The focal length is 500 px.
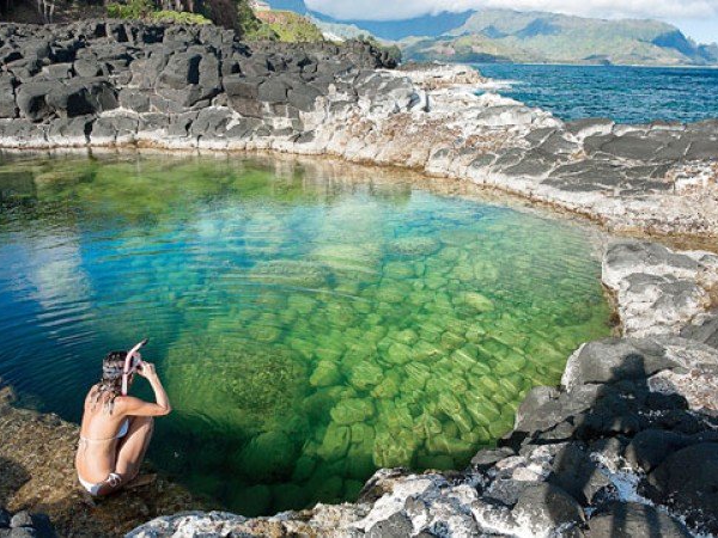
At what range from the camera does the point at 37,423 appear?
683 centimetres

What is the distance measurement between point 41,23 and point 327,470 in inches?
2959

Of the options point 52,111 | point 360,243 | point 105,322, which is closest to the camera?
point 105,322

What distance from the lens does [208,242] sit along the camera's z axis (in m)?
14.6

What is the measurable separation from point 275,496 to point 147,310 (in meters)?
5.81

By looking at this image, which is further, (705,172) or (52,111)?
(52,111)

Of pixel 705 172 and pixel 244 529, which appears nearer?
pixel 244 529

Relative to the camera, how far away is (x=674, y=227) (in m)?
15.2

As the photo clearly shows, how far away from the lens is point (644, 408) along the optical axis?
604 cm

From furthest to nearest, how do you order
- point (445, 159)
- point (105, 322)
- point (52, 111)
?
point (52, 111) → point (445, 159) → point (105, 322)

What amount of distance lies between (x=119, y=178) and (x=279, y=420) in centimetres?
1966

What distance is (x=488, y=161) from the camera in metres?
21.3

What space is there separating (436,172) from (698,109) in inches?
1518

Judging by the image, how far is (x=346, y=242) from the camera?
573 inches

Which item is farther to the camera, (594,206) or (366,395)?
(594,206)

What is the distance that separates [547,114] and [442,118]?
17.1 feet

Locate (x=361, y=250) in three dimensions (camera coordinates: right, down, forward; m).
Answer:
(0.10, -0.52, 13.89)

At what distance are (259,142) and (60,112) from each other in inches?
515

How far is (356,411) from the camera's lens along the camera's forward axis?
25.2 ft

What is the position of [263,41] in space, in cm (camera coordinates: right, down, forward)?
(-1333, -3215, 7105)

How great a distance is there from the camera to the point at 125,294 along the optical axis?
36.8 feet

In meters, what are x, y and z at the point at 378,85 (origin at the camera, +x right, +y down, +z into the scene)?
(1.22, -11.09, 30.13)

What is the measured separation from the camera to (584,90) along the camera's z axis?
7083 cm
